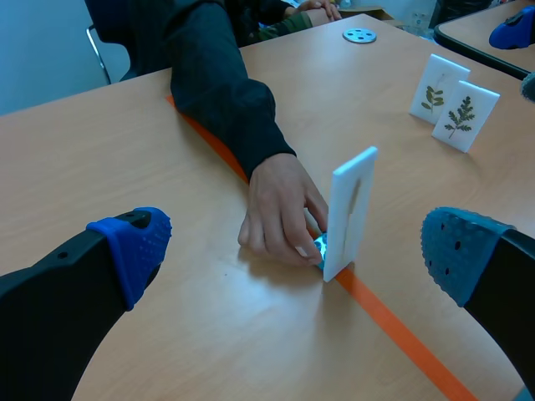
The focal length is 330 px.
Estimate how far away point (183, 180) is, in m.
0.417
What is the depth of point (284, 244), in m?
0.322
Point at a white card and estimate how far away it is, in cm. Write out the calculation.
Location: (471, 104)
Edge pixels: (449, 144), (479, 87)
Size in the image = √((479 − 449)² + (144 − 87)²) = 64 px
Real size ≈ 8.7 cm
Distance from the camera = focal length × real size ÷ size in the image = 330 × 8.7 ÷ 64 = 44.9 cm
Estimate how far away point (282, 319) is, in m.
0.307
